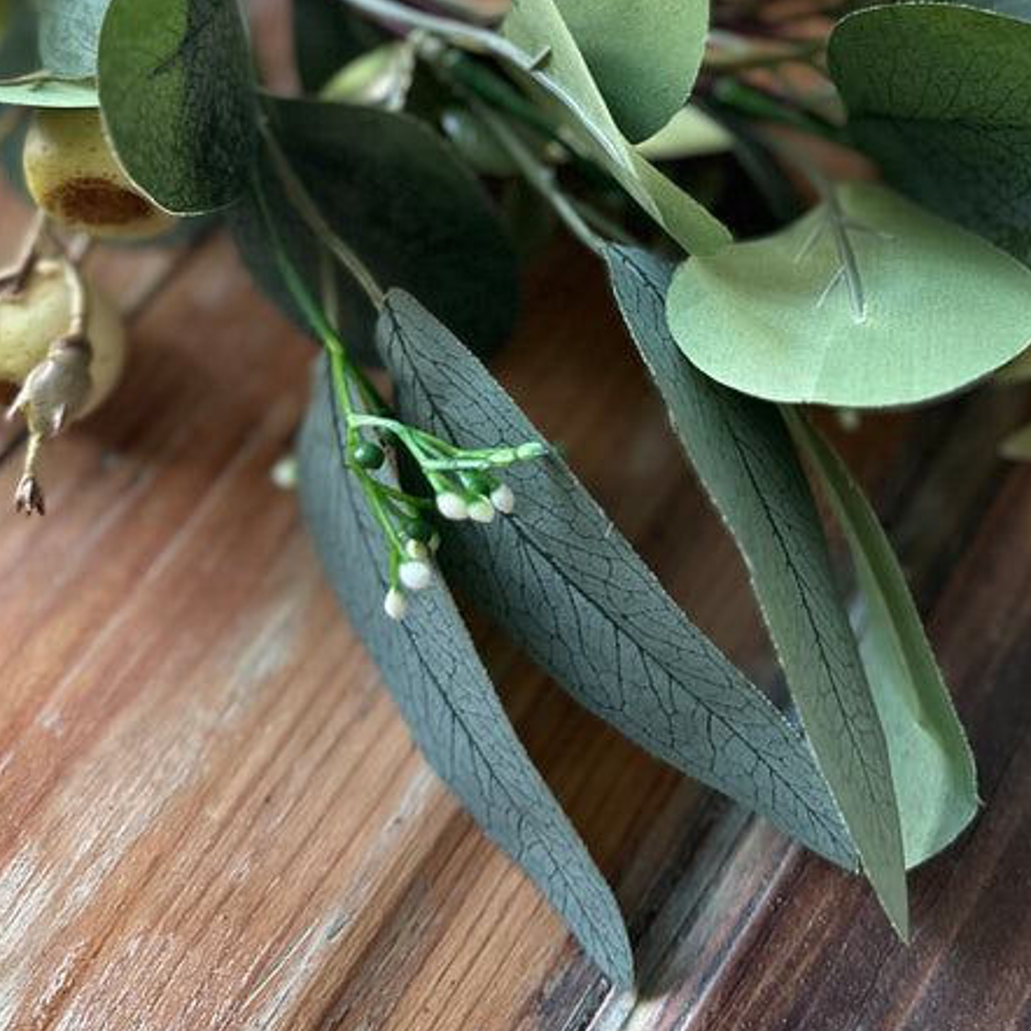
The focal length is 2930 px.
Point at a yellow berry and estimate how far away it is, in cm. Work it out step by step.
Position in the image: (85, 178)
Endpoints: (31, 117), (141, 236)
Apparent size = sqrt((141 - 31)^2 + (236 - 117)^2) = 162 px
Real size: about 1.9 cm
Distance from the camera = focal length * real size / apparent size = 2930 * 1.9 / 162 = 34.4 cm
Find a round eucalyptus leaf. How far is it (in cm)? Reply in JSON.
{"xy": [854, 304], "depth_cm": 32.2}
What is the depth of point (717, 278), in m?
0.322
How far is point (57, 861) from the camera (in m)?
0.337
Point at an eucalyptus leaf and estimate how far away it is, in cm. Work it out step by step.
Position in the image: (780, 570)
Endpoints: (644, 253), (906, 929)
Apparent size = sqrt((906 - 644)^2 + (929 - 253)^2) = 725 px
Real size: about 7.8 cm
Distance from the camera = focal length * real size / apparent size = 2930 * 7.8 / 725 = 31.5 cm
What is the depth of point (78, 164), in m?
0.338
